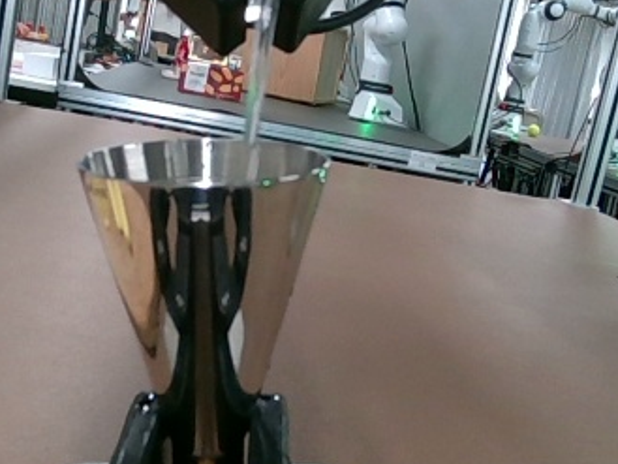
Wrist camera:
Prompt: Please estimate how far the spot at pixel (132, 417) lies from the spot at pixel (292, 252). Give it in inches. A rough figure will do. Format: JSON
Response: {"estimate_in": 2}

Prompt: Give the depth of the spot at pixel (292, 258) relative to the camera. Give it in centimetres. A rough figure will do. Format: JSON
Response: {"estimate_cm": 13}

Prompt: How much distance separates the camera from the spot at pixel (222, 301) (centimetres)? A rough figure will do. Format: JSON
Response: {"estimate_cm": 12}

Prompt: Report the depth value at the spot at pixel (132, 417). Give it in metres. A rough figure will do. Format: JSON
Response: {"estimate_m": 0.15}

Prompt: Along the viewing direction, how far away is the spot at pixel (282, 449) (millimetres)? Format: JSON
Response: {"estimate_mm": 141}

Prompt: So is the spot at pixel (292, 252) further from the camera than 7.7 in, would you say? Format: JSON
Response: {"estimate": false}

